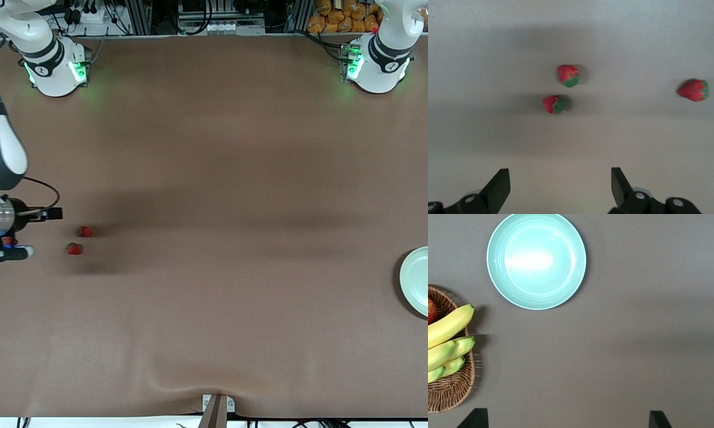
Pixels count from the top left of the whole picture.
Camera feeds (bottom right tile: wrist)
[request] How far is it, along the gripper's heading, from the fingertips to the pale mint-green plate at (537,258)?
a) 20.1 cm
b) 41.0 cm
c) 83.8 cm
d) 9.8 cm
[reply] b
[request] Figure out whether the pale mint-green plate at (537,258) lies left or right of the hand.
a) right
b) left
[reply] b
